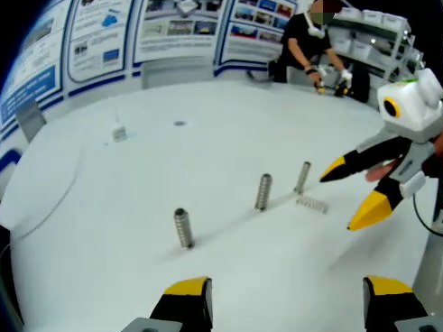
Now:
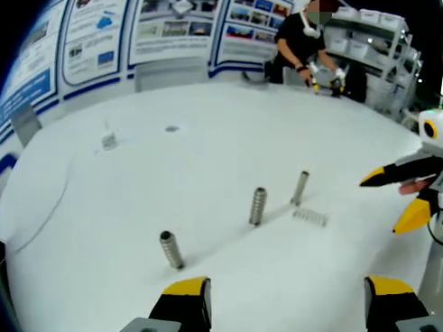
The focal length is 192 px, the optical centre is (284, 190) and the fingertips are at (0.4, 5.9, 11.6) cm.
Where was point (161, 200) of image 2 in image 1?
[170, 186]
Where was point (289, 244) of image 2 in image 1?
[292, 228]
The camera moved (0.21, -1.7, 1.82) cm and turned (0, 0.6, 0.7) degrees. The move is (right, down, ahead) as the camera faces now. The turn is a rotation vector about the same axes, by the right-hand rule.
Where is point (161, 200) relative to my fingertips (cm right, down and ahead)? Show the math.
In image 1: (170, 186)
Lens distortion: too large to triangulate
Estimated depth: about 23.6 cm
Right of the camera: about -17.9 cm
Down from the camera: about 1.5 cm
From the fingertips = (right, down, depth) - fingertips = (-17.9, 1.5, 23.6) - (0.4, 5.9, 11.6) = (-18.3, -4.4, 12.0) cm
Would the fingertips close on that exact spot? no
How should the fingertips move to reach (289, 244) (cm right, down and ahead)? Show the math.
In image 1: (292, 228)
Lens distortion: too large to triangulate
Estimated depth: about 23.7 cm
Right of the camera: about 0.6 cm
Down from the camera: about 7.0 cm
From the fingertips = (right, down, depth) - fingertips = (0.6, 7.0, 23.7) - (0.4, 5.9, 11.6) = (0.2, 1.1, 12.1) cm
Would the fingertips close on that exact spot? no
